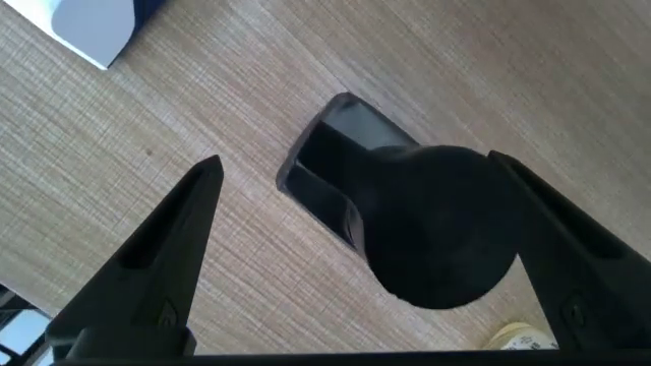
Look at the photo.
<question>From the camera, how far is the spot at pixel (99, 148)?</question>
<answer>roughly 0.182 metres</answer>
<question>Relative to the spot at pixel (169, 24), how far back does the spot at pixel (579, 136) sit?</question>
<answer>roughly 0.038 metres</answer>
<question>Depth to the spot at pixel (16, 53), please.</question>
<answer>roughly 0.173 metres</answer>
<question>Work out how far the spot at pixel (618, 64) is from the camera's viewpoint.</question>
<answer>roughly 0.217 metres</answer>
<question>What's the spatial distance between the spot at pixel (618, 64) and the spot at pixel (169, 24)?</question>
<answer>roughly 0.280 metres</answer>
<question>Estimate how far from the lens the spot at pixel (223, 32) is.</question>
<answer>roughly 0.185 metres</answer>
